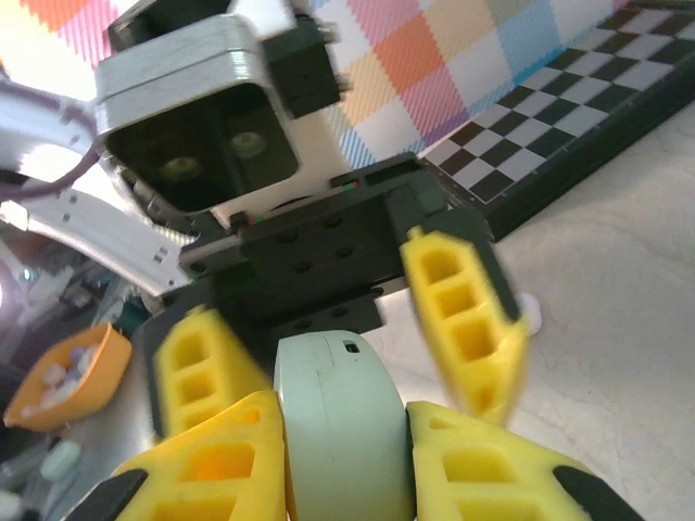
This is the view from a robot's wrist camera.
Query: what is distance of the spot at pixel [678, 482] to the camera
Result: 27.3 centimetres
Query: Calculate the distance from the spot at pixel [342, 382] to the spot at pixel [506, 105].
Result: 57.6 centimetres
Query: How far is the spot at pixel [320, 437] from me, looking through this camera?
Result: 7.6 centimetres
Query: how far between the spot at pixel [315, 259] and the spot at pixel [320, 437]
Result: 8.6 centimetres
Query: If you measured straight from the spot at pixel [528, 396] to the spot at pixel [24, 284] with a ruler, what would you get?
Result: 129.8 centimetres
